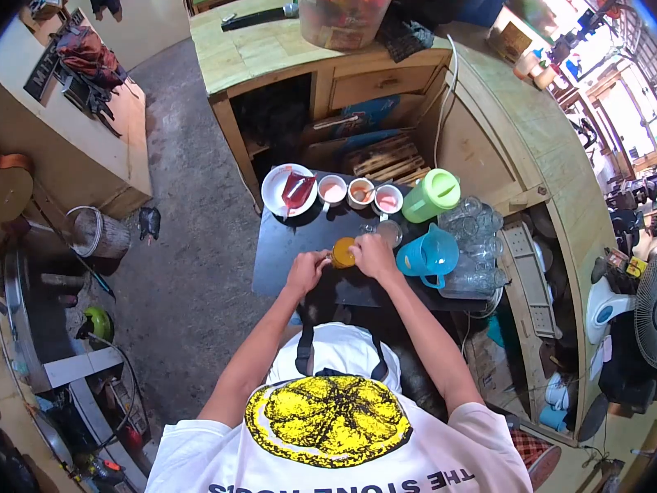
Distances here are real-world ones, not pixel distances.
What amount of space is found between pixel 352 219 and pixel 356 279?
17.9 cm

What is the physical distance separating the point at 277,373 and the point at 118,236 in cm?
149.8

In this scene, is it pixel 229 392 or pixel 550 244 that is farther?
pixel 550 244

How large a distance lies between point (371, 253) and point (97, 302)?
1875 mm

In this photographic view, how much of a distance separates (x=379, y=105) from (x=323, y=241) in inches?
21.43

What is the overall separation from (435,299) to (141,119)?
2.262m

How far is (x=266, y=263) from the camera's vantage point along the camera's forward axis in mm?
730

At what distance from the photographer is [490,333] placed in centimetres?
127.2

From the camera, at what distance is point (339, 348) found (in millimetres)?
444

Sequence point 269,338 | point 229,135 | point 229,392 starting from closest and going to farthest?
point 229,392, point 269,338, point 229,135

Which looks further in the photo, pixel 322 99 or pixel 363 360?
pixel 322 99

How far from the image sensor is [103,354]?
1.007 m

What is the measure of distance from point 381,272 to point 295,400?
0.977 ft

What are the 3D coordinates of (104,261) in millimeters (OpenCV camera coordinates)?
(-1608, 105, 1278)

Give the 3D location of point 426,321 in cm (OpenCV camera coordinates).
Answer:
(17.8, 13.7, 42.3)

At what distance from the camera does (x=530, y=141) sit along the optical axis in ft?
1.772

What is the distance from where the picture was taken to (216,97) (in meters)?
0.483

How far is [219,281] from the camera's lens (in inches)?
52.59

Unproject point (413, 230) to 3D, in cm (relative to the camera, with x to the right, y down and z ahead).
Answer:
(27.2, -5.3, 78.2)

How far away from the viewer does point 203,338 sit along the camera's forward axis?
1284mm

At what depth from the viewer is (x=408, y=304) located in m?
0.448

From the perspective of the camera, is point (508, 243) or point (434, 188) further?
point (508, 243)

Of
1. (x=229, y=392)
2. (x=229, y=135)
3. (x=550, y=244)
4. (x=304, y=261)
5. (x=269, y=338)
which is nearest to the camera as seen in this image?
(x=229, y=392)
